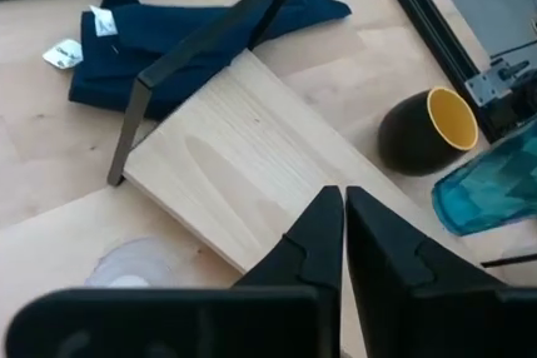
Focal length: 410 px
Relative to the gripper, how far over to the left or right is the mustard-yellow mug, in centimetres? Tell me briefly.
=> 13.3 centimetres to the right.
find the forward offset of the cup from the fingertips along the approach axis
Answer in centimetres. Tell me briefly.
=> Around 21.1 centimetres to go.
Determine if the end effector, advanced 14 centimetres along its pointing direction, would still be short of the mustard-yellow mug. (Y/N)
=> Y
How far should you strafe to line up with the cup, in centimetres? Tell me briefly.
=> Probably 17.9 centimetres to the right.
